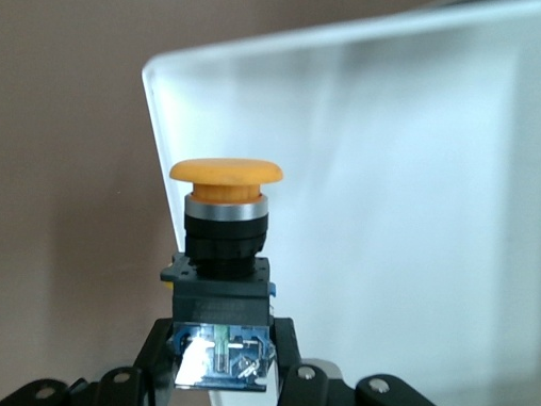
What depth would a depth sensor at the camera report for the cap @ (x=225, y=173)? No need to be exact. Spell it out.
one hundred thirty-three millimetres
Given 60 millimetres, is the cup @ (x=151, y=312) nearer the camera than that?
not found
